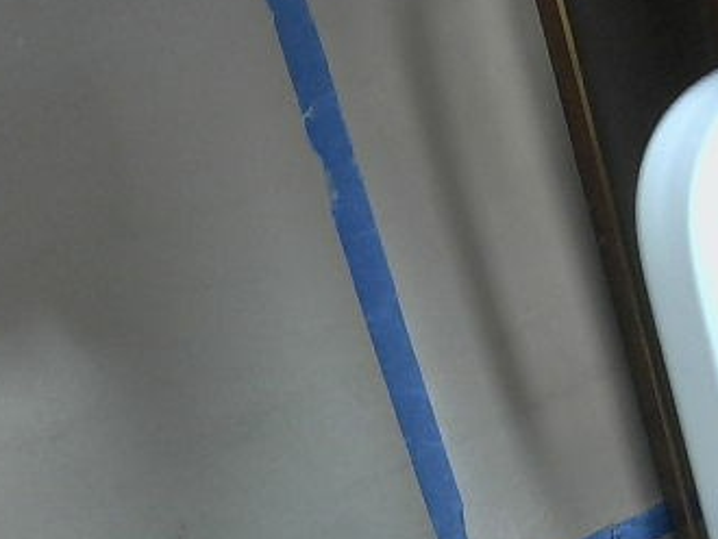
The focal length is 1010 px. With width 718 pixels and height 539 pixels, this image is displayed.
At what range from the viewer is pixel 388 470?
270 millimetres

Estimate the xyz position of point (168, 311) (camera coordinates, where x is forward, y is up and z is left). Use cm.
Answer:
(25.0, -1.0, 4.6)

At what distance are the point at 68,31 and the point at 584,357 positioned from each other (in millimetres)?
159

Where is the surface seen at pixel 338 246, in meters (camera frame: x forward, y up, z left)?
(0.259, 0.006, 0.005)

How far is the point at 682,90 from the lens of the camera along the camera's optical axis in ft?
0.679

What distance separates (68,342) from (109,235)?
1.06 inches

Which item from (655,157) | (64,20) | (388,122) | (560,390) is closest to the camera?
(655,157)

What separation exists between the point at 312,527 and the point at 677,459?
103 mm

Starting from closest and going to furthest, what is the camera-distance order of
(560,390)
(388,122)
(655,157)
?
(655,157)
(388,122)
(560,390)

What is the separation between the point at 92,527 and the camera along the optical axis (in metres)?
0.252

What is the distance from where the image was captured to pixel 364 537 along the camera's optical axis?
0.271 meters

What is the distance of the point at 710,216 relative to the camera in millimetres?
131

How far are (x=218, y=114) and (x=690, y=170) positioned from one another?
141 mm

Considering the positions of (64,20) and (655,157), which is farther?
(64,20)

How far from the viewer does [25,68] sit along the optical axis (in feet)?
0.768

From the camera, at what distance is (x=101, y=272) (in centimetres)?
24.4

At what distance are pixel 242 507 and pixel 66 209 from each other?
0.087 m

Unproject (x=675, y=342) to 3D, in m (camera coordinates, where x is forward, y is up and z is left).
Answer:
(0.139, -0.010, -0.044)

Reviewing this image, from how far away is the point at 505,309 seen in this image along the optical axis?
0.273 m

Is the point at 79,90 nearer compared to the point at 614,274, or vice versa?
the point at 79,90

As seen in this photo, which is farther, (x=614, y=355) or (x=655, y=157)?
(x=614, y=355)

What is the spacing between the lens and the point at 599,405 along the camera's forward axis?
28.5 cm

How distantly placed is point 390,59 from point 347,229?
45mm
